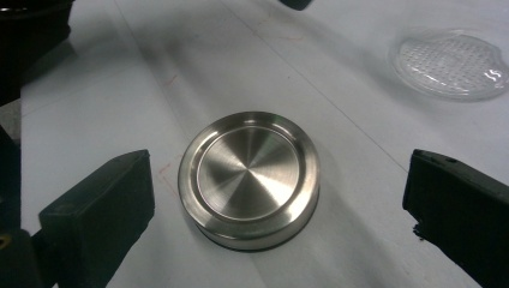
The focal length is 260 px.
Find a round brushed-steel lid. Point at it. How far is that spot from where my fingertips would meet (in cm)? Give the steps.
Where the fingertips would meet: at (274, 163), depth ≈ 11.2 cm
Round brushed-steel lid: at (250, 171), depth ≈ 13.0 cm
Ahead = object depth - fingertip depth = 13.0 - 11.2 = 1.8 cm
Right of the fingertips ≈ -1.1 cm
Down from the fingertips ≈ 0.5 cm
Total distance = √(ahead² + right² + down²) = √(1.8² + (-1.1)² + 0.5²) = 2.2 cm
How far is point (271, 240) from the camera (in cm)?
11.7
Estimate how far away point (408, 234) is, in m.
0.12
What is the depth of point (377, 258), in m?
0.12
